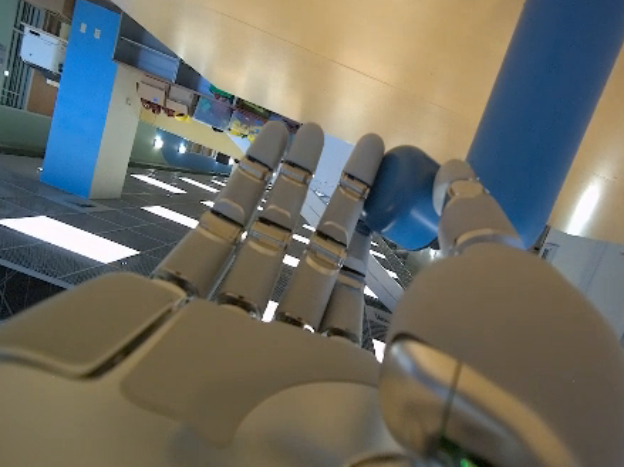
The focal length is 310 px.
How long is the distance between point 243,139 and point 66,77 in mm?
2864

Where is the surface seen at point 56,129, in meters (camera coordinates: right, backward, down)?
(-4.117, -5.607, -1.542)

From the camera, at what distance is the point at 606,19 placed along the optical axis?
17.7 centimetres

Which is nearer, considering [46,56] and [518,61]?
[518,61]

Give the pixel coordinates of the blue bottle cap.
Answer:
(400, 198)

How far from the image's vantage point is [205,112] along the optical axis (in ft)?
16.85

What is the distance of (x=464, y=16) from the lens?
0.34 metres

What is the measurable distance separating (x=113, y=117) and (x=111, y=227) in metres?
1.96

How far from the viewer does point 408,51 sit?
1.545 feet

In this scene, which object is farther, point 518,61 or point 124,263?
point 124,263

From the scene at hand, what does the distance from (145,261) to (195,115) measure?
231.2 cm

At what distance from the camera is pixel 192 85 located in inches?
210.63

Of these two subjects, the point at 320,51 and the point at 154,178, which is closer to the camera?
the point at 320,51

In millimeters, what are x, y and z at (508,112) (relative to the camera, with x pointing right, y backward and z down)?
(129, -199, -73)

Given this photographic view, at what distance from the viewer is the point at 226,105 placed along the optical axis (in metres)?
5.02

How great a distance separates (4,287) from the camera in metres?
4.40

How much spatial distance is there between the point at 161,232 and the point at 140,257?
1.21 m

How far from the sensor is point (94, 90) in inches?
215.28
